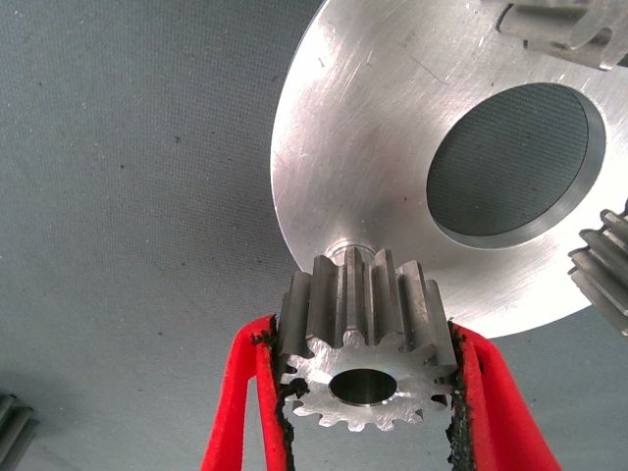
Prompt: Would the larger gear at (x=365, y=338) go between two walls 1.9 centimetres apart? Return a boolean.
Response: false

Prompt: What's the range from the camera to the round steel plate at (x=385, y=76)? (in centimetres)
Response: ~9.7 centimetres

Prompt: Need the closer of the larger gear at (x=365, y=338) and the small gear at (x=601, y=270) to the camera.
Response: the larger gear

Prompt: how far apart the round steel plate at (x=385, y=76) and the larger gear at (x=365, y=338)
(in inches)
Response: ~2.5 inches

